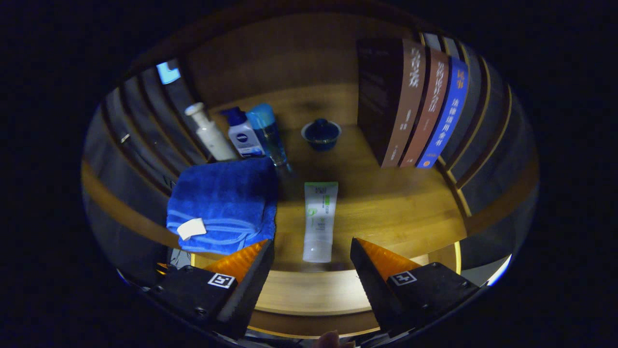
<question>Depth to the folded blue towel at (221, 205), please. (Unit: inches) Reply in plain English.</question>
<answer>The camera sees the folded blue towel at (221, 205) at a depth of 7.4 in.</answer>
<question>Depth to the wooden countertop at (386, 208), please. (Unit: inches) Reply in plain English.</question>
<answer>The camera sees the wooden countertop at (386, 208) at a depth of 8.9 in.</answer>
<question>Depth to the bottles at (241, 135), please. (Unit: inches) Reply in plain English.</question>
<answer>The camera sees the bottles at (241, 135) at a depth of 10.3 in.</answer>
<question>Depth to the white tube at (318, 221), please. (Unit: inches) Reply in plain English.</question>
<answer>The camera sees the white tube at (318, 221) at a depth of 8.7 in.</answer>
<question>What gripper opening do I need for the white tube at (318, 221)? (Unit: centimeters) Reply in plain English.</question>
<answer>The estimated width of the white tube at (318, 221) is 4.0 cm.</answer>
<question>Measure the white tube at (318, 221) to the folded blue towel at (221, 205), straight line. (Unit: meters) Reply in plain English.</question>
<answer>Between the white tube at (318, 221) and the folded blue towel at (221, 205), the distance is 0.140 m.</answer>
